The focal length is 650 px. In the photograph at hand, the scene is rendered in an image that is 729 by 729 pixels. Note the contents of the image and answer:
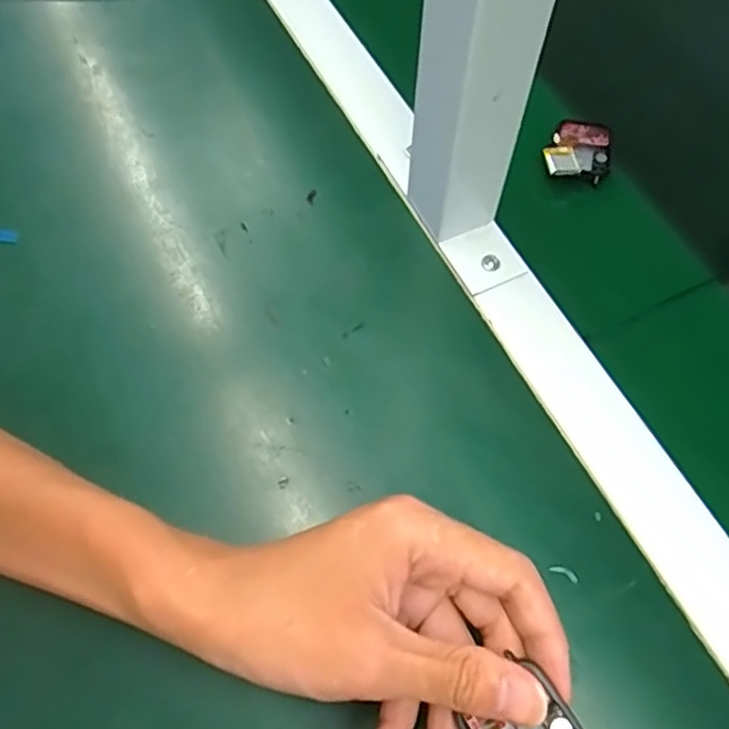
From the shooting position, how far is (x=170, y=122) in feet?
1.41

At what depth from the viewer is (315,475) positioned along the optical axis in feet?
1.07

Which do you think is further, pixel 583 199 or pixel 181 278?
pixel 583 199

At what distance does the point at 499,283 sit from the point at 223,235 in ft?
0.54

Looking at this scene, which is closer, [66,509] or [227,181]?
[66,509]

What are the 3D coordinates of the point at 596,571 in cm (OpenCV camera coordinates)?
(10.8, 9.6, 30.3)

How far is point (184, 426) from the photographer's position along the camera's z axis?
1.107ft

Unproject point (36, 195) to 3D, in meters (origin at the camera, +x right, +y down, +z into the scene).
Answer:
(-0.206, -0.106, 0.410)

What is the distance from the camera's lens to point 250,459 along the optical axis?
0.33 metres

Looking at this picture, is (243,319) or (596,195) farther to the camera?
(596,195)

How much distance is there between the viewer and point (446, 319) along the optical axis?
1.183 ft

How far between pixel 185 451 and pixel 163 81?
0.27 meters

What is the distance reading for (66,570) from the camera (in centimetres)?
25.4

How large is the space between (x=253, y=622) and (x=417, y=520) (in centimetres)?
6.7

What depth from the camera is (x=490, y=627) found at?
0.25 meters

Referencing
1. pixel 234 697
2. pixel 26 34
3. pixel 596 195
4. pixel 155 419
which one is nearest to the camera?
pixel 234 697

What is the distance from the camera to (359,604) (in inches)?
8.91

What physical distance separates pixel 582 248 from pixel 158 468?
0.30 meters

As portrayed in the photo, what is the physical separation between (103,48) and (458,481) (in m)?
0.39

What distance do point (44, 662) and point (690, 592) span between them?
0.954 ft

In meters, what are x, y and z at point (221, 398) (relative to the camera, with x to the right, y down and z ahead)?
(-0.075, 0.018, 0.343)

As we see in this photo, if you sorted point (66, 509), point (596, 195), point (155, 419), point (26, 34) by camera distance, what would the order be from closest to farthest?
point (66, 509) → point (155, 419) → point (596, 195) → point (26, 34)

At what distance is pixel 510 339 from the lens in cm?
35.7
